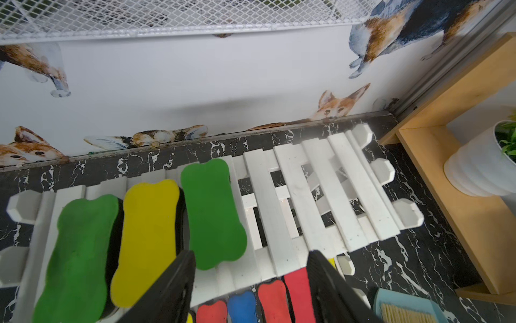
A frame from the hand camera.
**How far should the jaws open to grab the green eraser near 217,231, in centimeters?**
approx. 3.3 centimeters

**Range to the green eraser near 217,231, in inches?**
approx. 4.8 inches

